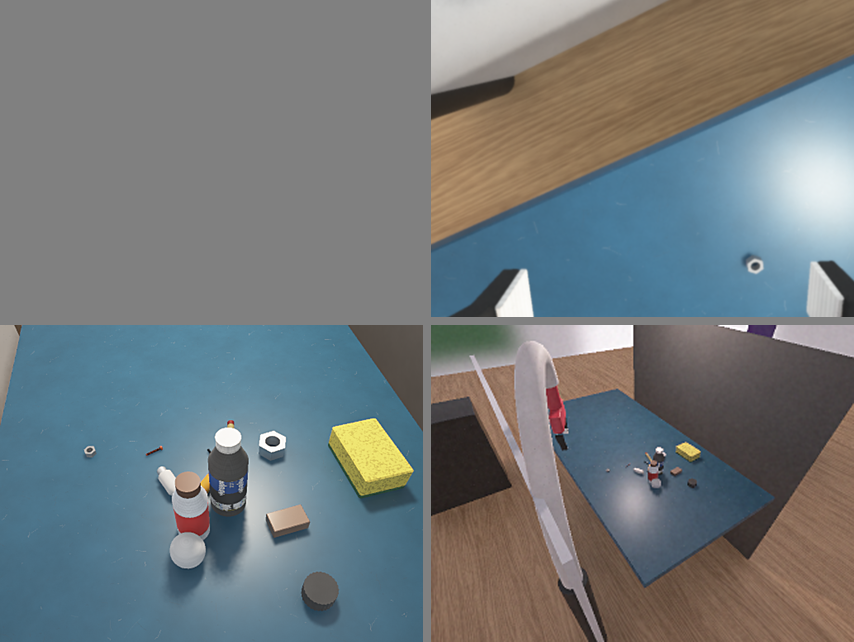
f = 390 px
Input: Measure how far the nut located at (757,267) and pixel (694,86) are from each other.
Output: 70.9 cm
Input: distance from camera to the nut located at (757,267)?
Output: 40.7 cm
Input: Where along the depth axis is pixel (694,86), counting from the camera?
Output: 104.3 cm
Input: From pixel (781,22), how far is pixel (760,33)?
Output: 5.8 cm
